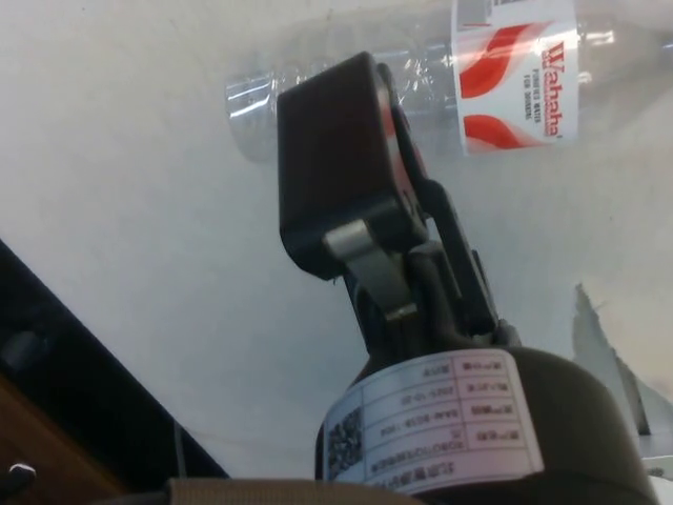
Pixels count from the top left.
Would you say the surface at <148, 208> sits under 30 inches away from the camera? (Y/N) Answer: Y.
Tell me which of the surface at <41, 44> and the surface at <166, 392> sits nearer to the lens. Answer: The surface at <41, 44>.
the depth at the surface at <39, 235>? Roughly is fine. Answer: 18 inches.
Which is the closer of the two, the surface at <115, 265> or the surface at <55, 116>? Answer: The surface at <55, 116>.
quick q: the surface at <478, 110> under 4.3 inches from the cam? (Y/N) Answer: N.
